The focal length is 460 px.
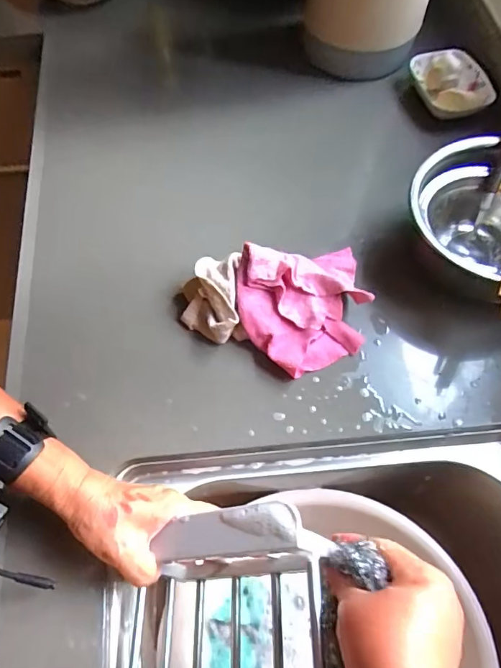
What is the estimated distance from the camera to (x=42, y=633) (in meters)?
0.317

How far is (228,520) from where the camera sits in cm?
30.2

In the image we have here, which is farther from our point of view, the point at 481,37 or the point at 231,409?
the point at 481,37

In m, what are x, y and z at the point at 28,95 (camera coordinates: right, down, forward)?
(-0.376, -0.388, 0.820)

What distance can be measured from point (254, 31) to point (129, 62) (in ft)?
0.639

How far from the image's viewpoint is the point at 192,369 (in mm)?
447

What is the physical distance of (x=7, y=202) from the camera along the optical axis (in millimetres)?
969

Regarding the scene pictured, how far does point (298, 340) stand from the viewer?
1.485 ft

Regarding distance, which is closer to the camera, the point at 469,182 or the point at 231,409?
the point at 231,409

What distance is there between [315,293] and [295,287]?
2.1 centimetres

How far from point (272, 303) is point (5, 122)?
0.692 metres

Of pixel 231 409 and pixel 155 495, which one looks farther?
pixel 231 409

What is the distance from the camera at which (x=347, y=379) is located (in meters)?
0.447

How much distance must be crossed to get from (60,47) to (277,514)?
0.762m

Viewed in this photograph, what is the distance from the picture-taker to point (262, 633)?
1.548ft

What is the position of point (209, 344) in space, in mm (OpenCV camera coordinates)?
(-42, 15, 463)

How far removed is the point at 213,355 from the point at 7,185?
744 mm

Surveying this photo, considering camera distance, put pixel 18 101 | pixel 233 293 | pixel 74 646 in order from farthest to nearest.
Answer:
pixel 18 101 > pixel 233 293 > pixel 74 646

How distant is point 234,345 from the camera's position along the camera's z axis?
1.516ft

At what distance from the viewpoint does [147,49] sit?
2.439 feet

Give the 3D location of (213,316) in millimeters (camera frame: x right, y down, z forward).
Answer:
(-37, -13, 453)

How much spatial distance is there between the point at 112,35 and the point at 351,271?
1.791 feet

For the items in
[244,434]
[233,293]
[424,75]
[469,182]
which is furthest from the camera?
[424,75]
